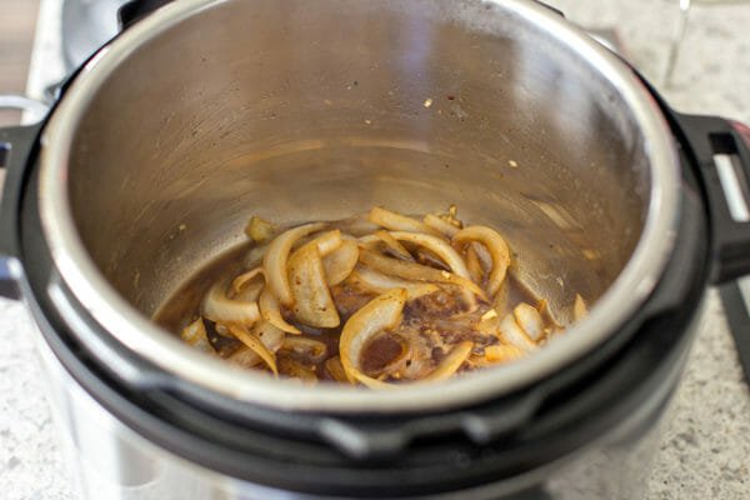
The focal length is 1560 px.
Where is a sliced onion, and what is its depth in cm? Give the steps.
Pixel: (416, 271)
Opposite edges: (360, 256), (485, 294)
Span in pixels = √((485 - 360)² + (294 - 256)²) = 131 px
Actual span ≈ 6.3 cm
Depth = focal length × actual span / span in pixels = 1560 × 6.3 / 131 = 75.0 cm
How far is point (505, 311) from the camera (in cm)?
74.3
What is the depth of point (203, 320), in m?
0.73
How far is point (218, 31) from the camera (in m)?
0.68
